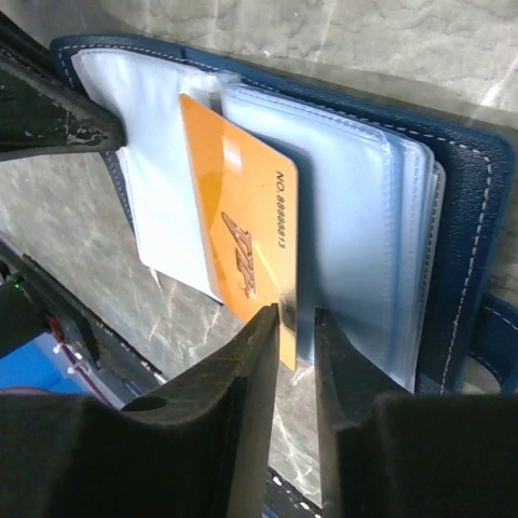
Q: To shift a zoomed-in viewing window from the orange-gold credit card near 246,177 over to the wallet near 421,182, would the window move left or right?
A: right
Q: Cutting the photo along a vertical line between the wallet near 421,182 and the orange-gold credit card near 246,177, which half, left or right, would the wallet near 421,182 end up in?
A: right
